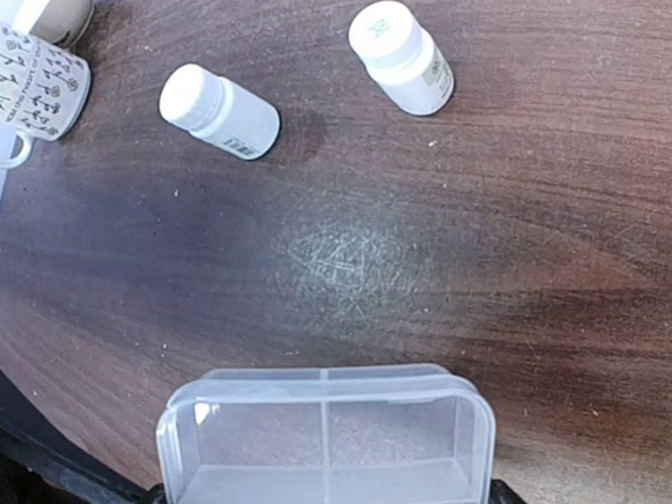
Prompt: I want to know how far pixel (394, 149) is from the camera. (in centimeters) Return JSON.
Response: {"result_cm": 20.1}

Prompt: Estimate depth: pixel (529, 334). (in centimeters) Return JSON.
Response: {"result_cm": 15.9}

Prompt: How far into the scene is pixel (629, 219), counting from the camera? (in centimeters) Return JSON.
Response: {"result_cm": 14.7}

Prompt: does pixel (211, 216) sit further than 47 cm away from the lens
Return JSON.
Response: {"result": false}

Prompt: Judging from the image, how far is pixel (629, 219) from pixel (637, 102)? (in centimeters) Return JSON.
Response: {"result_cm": 4.9}

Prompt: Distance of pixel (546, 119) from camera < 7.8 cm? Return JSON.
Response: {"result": false}

